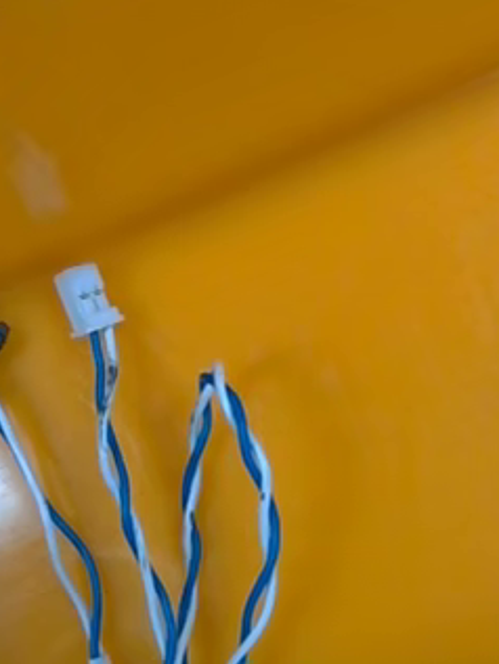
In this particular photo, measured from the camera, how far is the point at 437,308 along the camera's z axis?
106 millimetres

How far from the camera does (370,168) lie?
4.24 inches

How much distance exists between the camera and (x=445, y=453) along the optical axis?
0.342 ft

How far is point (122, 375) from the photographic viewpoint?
10.8 cm

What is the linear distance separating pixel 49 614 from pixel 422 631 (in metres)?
0.050

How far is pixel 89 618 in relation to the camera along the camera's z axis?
106mm

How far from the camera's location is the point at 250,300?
4.25 inches

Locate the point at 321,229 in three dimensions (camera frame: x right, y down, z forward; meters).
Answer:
(0.009, -0.013, 0.108)

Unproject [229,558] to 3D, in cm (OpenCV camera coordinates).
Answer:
(-0.3, 3.0, 10.5)

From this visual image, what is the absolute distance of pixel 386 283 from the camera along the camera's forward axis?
10.7cm

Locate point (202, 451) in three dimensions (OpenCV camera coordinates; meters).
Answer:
(-0.006, 0.016, 0.107)

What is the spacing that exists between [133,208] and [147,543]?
4.3cm

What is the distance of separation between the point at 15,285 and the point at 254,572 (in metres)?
0.048

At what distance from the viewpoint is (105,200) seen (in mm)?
101

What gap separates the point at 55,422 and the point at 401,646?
0.054 meters

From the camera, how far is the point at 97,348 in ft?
0.351
